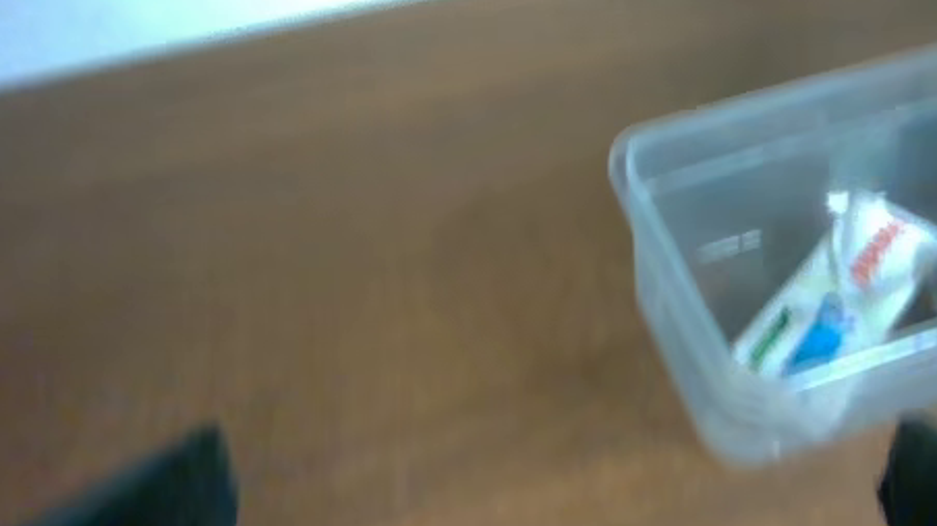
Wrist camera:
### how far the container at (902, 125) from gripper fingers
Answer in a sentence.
The separation between the fingertips and the container at (902, 125) measures 313 millimetres.

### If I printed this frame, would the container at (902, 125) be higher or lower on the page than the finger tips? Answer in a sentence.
In the frame, the container at (902, 125) appears higher than the finger tips.

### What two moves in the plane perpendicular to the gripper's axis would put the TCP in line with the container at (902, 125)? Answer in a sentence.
To center the container at (902, 125) on the tool axis, the gripper moves 173 millimetres right and 35 millimetres down.

